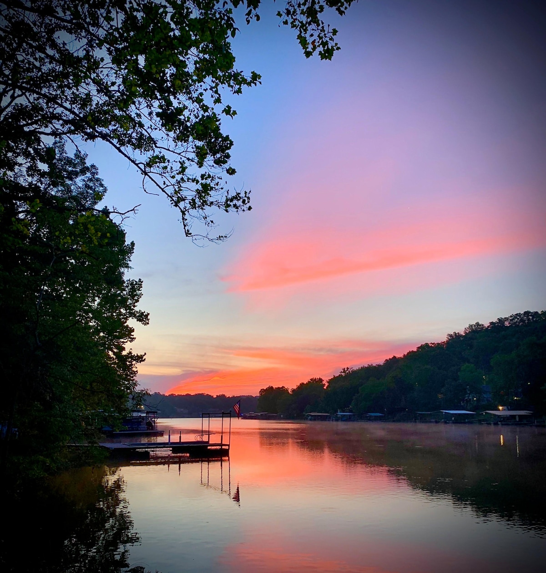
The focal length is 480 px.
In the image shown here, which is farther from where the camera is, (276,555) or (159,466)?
(159,466)

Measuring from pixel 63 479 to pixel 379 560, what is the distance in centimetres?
1969

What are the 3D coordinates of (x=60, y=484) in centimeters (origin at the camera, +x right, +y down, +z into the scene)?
(-1116, 1043, 2544)

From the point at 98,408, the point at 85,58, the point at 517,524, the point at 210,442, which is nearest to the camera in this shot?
the point at 85,58

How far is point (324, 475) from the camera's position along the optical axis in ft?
106

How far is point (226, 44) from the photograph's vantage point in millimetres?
9172

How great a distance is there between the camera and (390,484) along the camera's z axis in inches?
1107

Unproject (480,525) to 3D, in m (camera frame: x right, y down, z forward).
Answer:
(7.94, 9.15, 18.53)

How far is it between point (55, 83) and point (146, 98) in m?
2.85

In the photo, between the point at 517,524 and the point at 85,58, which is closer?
the point at 85,58

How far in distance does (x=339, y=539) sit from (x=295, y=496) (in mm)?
8446

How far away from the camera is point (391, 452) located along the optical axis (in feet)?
155

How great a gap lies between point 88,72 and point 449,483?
91.9ft

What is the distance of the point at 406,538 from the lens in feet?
56.2

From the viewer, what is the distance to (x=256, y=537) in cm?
1744

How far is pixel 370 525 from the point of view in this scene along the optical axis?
18906 millimetres

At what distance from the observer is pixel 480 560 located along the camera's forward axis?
48.4ft

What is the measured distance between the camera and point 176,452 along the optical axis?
46.0 meters

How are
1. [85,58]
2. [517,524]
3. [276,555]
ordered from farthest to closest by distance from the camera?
[517,524] → [276,555] → [85,58]

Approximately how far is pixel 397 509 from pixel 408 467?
1486cm

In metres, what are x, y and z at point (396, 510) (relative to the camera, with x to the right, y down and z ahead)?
(5.45, 9.86, 21.27)

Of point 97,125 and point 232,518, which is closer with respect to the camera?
point 97,125

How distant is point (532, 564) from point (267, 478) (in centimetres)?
1998
